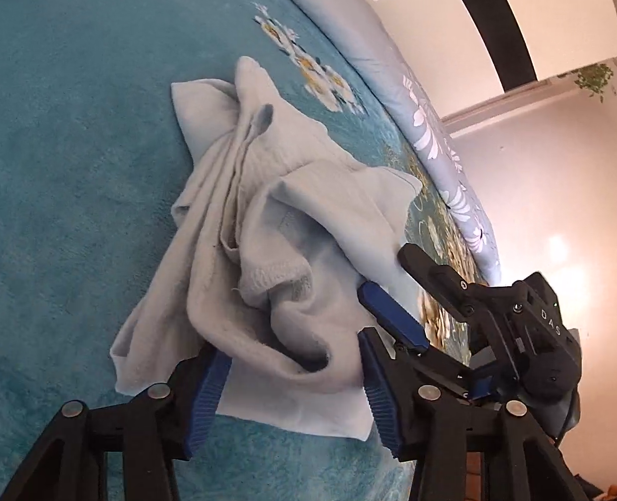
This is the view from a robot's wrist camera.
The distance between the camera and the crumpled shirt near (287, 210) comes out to 14.0 cm.
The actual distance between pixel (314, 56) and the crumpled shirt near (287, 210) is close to 37.0 cm.
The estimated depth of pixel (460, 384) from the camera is 18.7 cm.
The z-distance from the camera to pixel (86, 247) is 10.2 cm.
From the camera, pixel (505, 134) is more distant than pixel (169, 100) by 266.1 cm.
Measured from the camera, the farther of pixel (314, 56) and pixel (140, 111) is pixel (314, 56).
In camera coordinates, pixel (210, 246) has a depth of 12.0 cm.
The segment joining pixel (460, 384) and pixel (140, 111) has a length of 27.3 cm.
